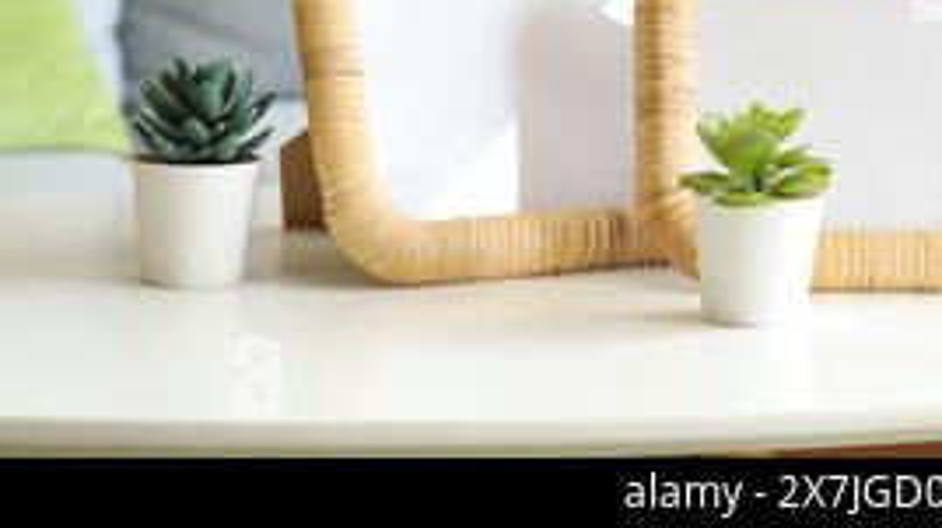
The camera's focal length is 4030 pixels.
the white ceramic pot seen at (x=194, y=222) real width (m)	0.06
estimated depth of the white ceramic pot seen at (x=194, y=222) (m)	2.03
